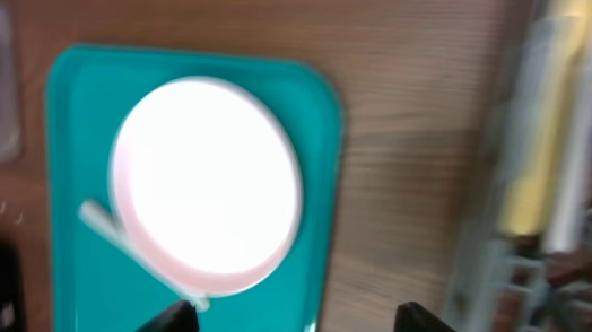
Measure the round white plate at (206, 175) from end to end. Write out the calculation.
Physical span ≈ 18.6 cm
Endpoints: (158, 88), (256, 284)
Span in pixels = √((256 − 158)² + (284 − 88)²) = 219 px
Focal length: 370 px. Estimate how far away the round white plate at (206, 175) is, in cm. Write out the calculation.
Depth = focal length × physical span ÷ span in pixels = 370 × 18.6 ÷ 219 = 31.4 cm
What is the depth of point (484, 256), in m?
0.250
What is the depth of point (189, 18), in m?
0.314
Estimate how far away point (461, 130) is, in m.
0.254
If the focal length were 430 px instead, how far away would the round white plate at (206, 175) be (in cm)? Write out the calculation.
Depth = focal length × physical span ÷ span in pixels = 430 × 18.6 ÷ 219 = 36.5 cm
